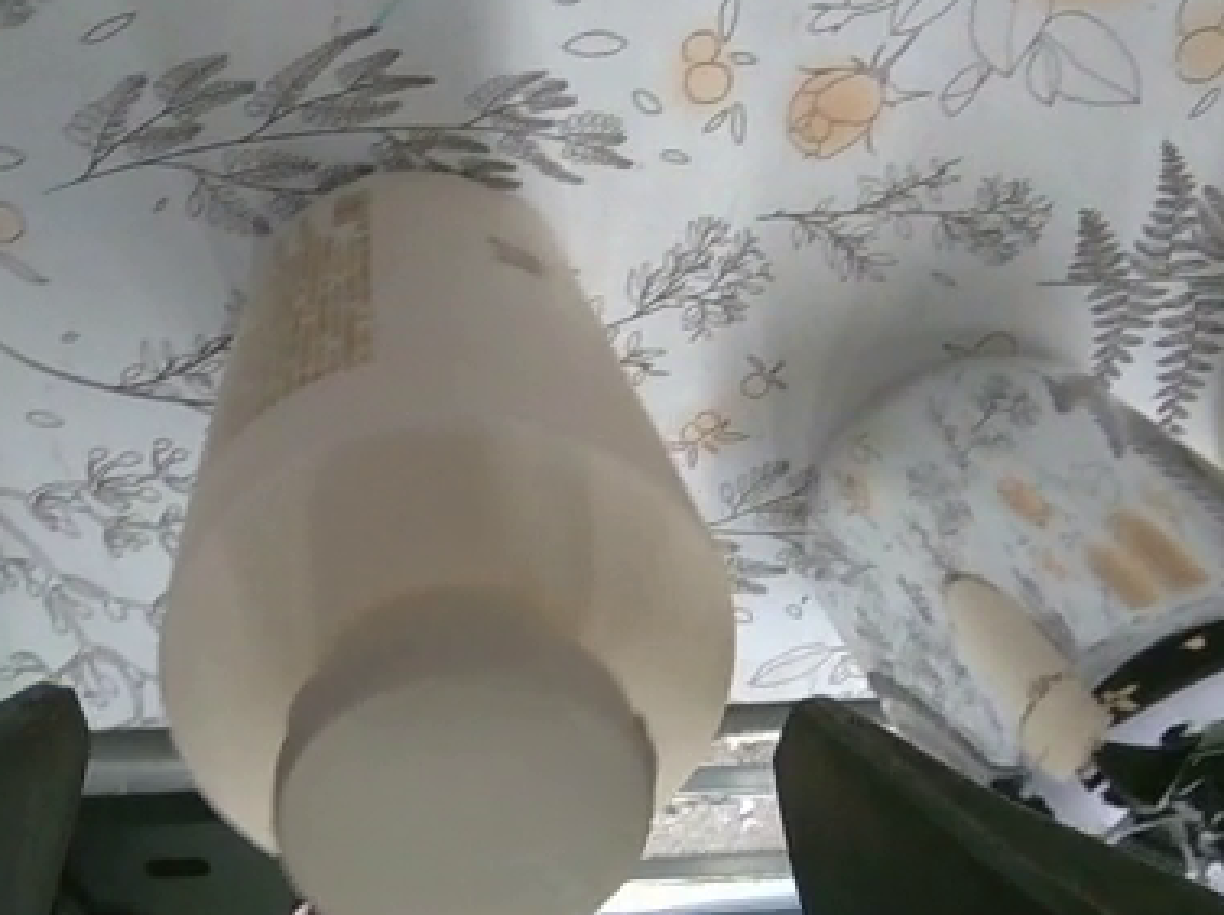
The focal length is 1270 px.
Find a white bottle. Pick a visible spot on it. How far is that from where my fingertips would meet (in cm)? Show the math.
Where the fingertips would meet: at (413, 717), depth ≈ 14.9 cm
White bottle: at (449, 608), depth ≈ 12.9 cm
Forward = object depth - fingertip depth = 12.9 - 14.9 = -2.0 cm
Right of the fingertips ≈ 0.4 cm
Down from the fingertips ≈ -1.4 cm
Total distance = √(forward² + right² + down²) = √((-2.0)² + 0.4² + (-1.4)²) = 2.5 cm
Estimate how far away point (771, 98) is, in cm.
24.4
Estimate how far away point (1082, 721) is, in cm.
18.4
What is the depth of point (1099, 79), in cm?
24.5
